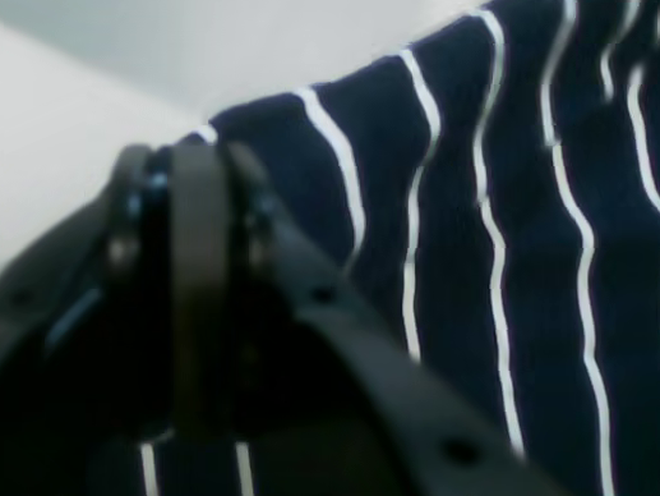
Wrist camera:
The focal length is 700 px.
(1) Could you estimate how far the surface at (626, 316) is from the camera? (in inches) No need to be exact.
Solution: About 8 in.
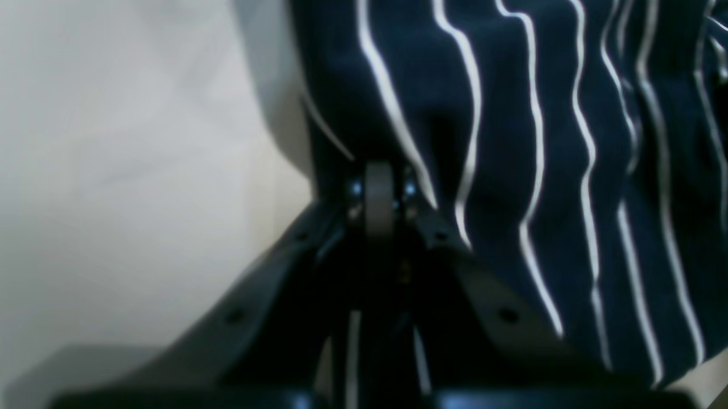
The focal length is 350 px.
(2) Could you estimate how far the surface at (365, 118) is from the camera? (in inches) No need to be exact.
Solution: About 4 in.
